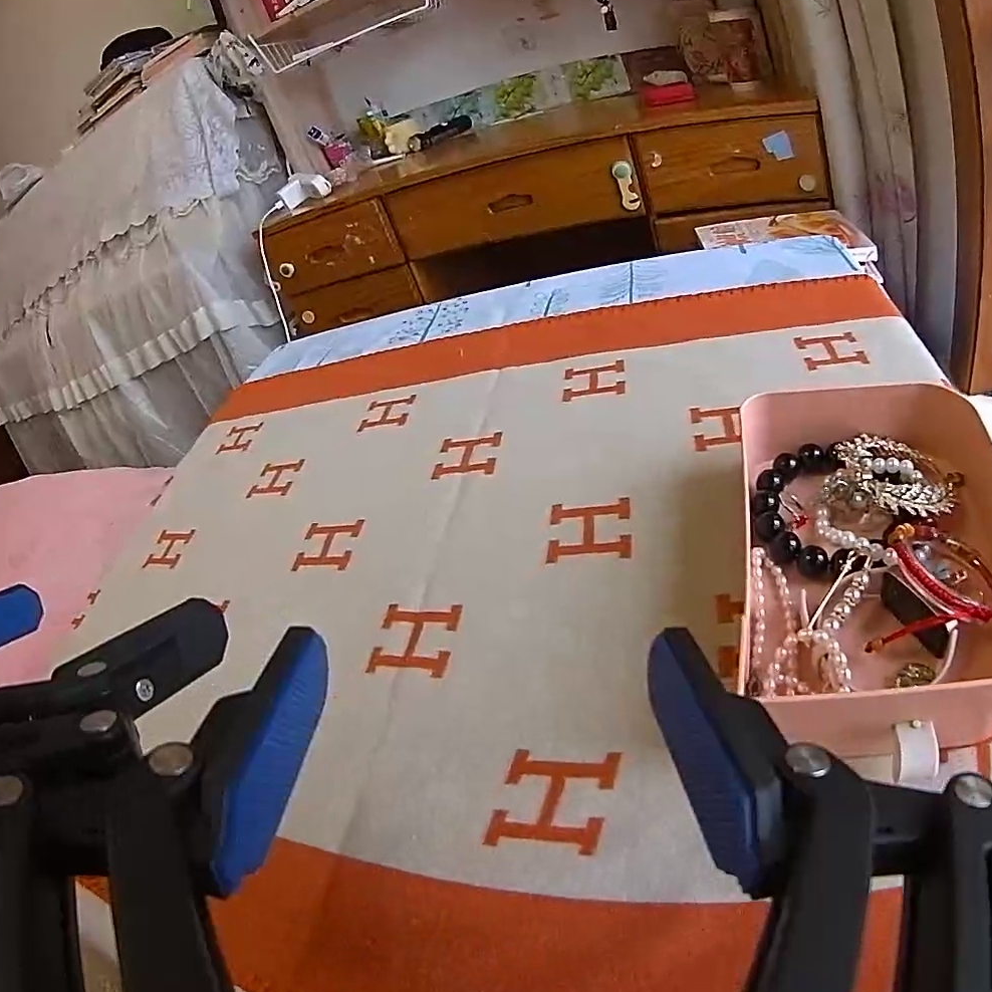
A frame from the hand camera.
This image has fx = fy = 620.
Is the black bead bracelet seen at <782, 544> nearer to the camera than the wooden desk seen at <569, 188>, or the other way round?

the black bead bracelet

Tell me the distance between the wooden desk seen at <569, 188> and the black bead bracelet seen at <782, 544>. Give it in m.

0.939 m

